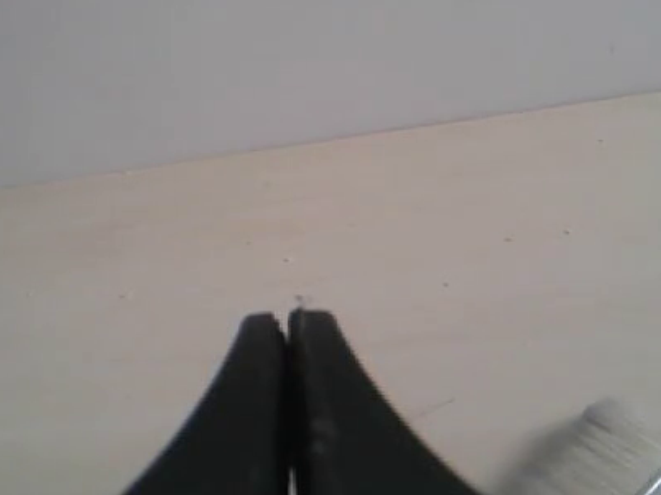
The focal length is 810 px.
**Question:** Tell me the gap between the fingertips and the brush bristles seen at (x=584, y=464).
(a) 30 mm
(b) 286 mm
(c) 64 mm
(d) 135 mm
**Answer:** (b) 286 mm

